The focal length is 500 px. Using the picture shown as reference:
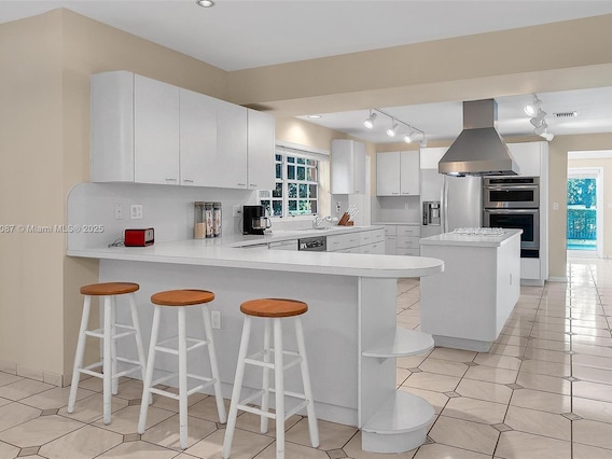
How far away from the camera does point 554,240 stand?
26.8ft

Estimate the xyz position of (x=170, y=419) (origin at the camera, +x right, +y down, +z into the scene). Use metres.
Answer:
(-0.76, 1.07, 2.83)

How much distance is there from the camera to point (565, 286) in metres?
7.63

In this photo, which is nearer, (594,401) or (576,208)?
(594,401)

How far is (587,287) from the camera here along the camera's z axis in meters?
7.54

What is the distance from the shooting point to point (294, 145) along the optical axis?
258 inches

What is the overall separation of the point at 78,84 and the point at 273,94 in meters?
1.70

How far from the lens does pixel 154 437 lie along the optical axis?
103 inches

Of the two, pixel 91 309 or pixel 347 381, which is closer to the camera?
pixel 347 381

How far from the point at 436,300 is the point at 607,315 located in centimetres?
260

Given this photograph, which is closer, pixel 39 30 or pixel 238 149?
pixel 39 30

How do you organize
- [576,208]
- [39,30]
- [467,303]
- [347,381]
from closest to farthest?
[347,381] → [39,30] → [467,303] → [576,208]

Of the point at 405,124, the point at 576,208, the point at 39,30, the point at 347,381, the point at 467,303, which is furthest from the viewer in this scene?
the point at 576,208

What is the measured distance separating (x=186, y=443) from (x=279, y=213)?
4.14 metres

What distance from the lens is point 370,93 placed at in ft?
13.9

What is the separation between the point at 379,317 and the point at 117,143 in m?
2.09

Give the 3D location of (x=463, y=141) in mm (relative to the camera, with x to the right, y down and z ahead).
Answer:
(1713, -953, 5442)

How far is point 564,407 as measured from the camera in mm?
2997

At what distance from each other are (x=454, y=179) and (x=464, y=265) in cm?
407

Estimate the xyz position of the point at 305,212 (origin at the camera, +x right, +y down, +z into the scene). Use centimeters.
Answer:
(-1, -23, 705)

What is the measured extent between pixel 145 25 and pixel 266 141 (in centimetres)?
161

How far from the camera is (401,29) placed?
367 cm

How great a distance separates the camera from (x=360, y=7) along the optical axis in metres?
3.28
